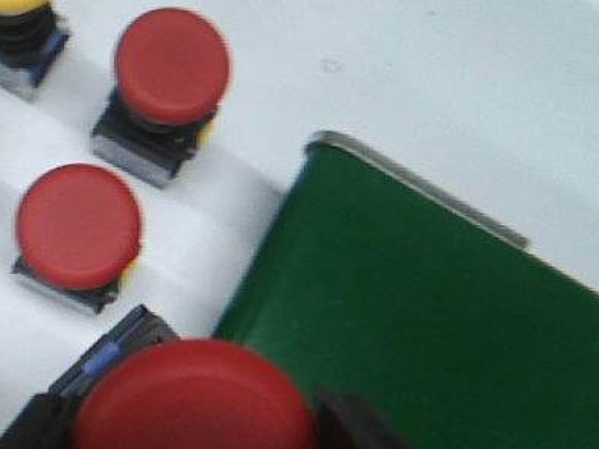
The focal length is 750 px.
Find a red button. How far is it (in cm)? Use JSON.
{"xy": [174, 55], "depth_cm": 24.0}
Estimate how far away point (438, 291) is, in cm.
24.9
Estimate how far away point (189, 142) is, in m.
0.275
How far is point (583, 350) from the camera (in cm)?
25.5
